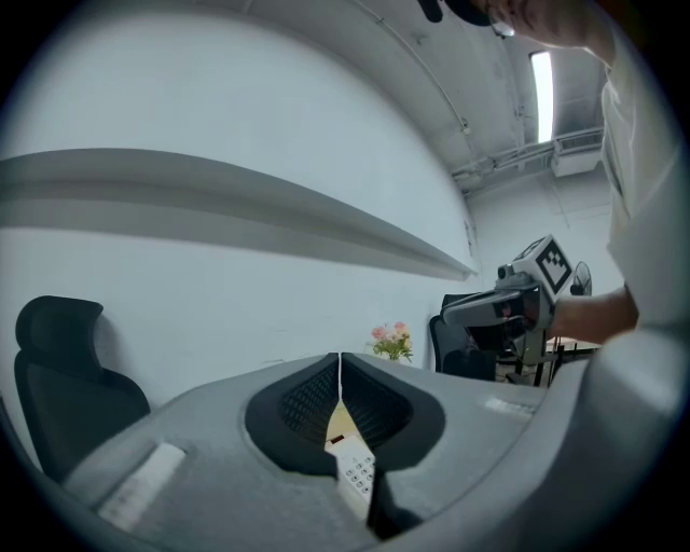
(1) Is distance camera to the spot at 442,179 smaller than 120 cm? Write 1 for yes and 0 for no.
Solution: 0
(2) Is distance camera to the spot at 298,134 smaller than 30 cm? Write 1 for yes and 0 for no.
Solution: 0
(3) Is distance camera to the spot at 475,183 smaller than 400 cm? Write 1 for yes and 0 for no.
Solution: 1
(4) Is distance camera to the spot at 276,341 smaller than 20 cm? Write 1 for yes and 0 for no.
Solution: 0
(5) Is distance camera to the spot at 288,149 smaller than 70 cm? Write 1 for yes and 0 for no.
Solution: 1
(6) Is distance camera to the spot at 262,329 smaller than 19 cm? Write 1 for yes and 0 for no.
Solution: 0
(7) Depth estimate for the spot at 291,205, please. Answer in centimeters. Just the number.
Solution: 50.6
